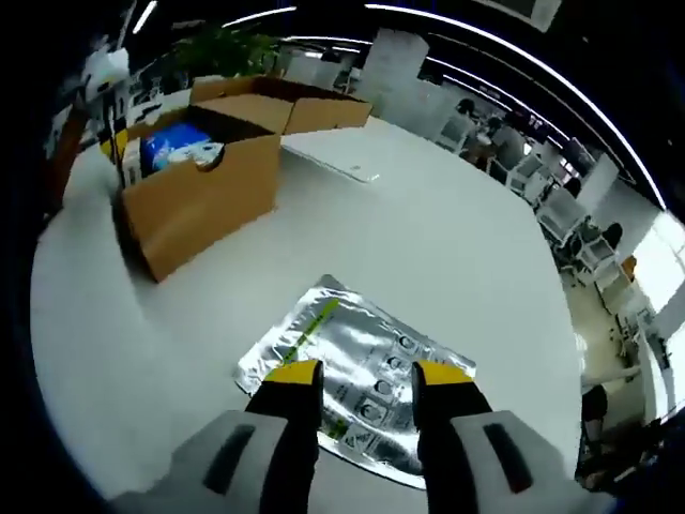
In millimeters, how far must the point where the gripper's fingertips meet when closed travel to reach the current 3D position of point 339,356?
40

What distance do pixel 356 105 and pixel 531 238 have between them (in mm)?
489

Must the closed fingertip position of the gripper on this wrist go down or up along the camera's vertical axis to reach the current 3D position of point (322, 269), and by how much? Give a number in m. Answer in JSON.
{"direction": "up", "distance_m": 0.047}

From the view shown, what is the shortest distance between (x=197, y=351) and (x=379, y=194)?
309 mm

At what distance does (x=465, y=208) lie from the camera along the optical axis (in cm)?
40.1

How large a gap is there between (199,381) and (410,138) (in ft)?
2.678

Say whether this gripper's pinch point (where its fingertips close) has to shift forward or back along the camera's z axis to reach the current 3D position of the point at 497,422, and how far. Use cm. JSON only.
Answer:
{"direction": "back", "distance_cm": 7.8}

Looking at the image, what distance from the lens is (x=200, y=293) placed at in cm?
15.4

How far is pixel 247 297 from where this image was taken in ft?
0.551

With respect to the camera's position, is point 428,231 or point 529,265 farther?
point 529,265

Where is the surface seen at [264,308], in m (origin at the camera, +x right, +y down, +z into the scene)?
(-0.076, 0.038, 0.166)

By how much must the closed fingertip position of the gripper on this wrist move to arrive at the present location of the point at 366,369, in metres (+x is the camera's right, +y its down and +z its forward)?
(-0.006, 0.025, 0.024)

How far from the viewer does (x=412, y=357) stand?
0.552 ft

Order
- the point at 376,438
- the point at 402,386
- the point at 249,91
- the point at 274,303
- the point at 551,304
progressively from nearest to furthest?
the point at 376,438 → the point at 402,386 → the point at 274,303 → the point at 551,304 → the point at 249,91

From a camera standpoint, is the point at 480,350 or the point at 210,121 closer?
the point at 480,350

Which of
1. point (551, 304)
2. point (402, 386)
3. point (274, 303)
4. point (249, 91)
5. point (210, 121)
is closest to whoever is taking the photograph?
point (402, 386)

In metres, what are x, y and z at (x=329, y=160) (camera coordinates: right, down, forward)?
(-0.055, -0.181, 0.376)

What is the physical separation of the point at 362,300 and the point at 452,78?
578.6 cm

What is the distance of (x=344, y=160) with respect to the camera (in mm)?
390

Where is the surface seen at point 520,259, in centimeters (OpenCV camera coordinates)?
(29.9, -0.2, 34.2)

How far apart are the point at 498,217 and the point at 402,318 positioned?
0.393m

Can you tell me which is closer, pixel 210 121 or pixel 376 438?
pixel 376 438

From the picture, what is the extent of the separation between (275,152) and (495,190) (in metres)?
0.658

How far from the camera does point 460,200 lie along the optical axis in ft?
1.373

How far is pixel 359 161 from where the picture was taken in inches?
16.01

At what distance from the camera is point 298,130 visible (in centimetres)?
19.7

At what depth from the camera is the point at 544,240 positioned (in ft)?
1.542
